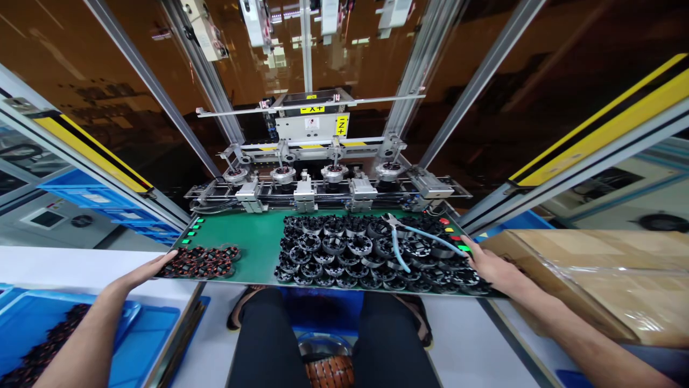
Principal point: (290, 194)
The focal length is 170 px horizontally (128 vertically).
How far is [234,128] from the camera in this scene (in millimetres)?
1160

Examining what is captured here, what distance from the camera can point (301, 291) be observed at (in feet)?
3.461

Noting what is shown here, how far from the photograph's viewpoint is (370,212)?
56.8 cm

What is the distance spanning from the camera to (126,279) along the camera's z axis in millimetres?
408

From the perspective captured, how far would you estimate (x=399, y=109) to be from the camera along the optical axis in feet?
3.168

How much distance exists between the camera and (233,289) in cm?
102.8

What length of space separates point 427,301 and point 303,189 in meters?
1.053

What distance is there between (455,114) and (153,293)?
52.41 inches

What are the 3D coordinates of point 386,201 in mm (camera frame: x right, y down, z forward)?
(332, 31, 591)

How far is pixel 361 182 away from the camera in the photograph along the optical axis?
518 mm

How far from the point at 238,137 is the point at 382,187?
1.065 metres

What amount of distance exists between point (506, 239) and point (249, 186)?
0.731 metres

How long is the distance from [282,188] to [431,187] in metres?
0.470

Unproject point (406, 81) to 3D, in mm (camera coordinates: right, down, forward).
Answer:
(587, -764, 867)

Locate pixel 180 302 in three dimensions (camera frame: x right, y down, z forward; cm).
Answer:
(-33.6, 43.4, 51.4)

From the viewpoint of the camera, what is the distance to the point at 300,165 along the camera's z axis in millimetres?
823

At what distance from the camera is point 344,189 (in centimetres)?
70.9

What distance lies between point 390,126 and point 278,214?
102.2 centimetres
